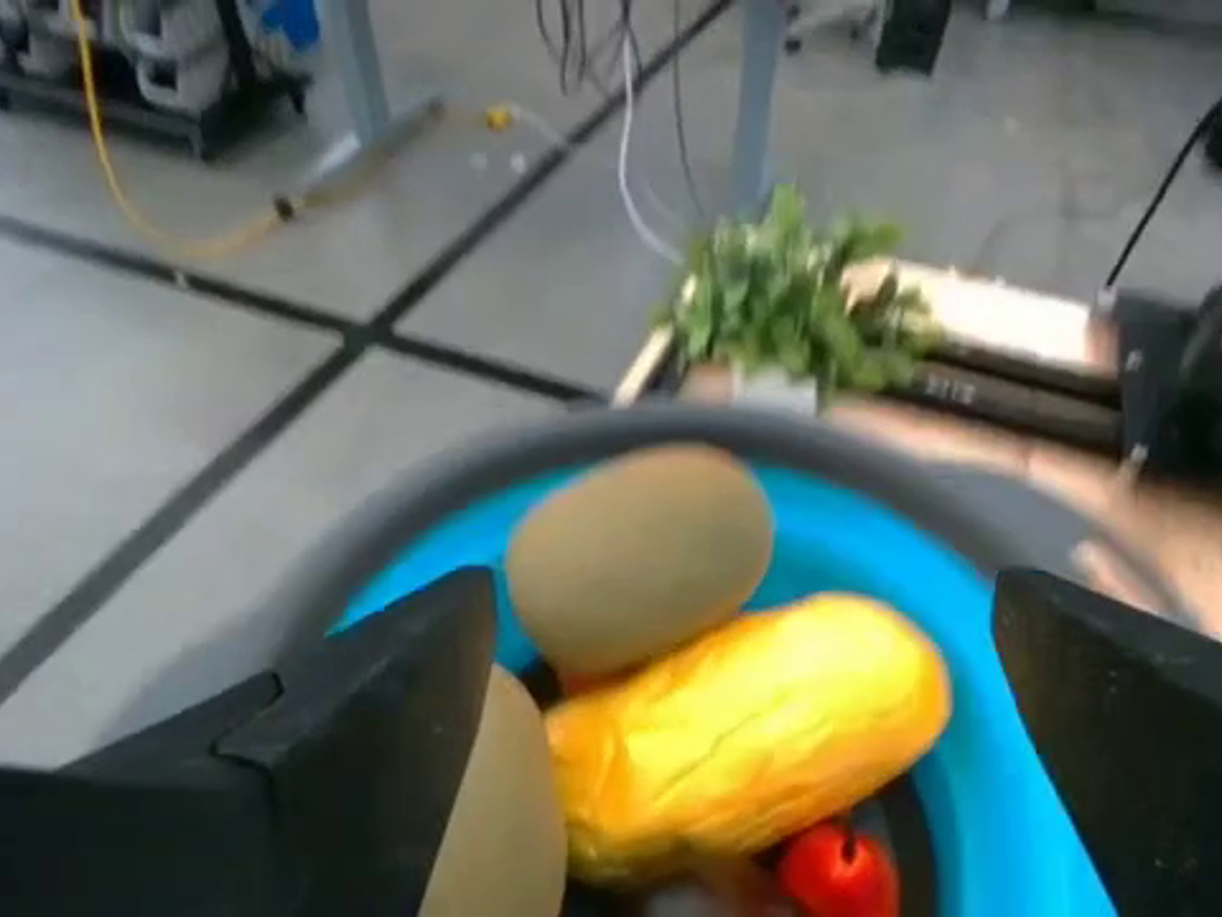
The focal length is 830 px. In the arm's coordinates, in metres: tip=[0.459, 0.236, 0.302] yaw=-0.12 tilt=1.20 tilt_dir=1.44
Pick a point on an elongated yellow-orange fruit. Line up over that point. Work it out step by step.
Elongated yellow-orange fruit: pixel (744, 719)
Going straight down, the gripper lands at: (713, 900)
Offset right in the picture ≈ 0.007 m
Offset up in the picture ≈ 0.038 m
Picture right, in the arm's axes = (cos(yaw), sin(yaw)) = (cos(-0.12), sin(-0.12)) = (0.993, -0.120)
Picture up, in the arm's axes = (-sin(yaw), cos(yaw)) = (0.120, 0.993)
Move = offset right * picture right + offset up * picture up = 0.007 * (0.993, -0.120) + 0.038 * (0.120, 0.993) = (0.012, 0.037) m
Target = tip + move = (0.459, 0.236) + (0.012, 0.037) = (0.471, 0.273) m
Distance to move = sqrt(0.012^2 + 0.037^2) = 0.039 m
Lined up before moving (within 0.02 m)? 0.039 >= 0.02, so no
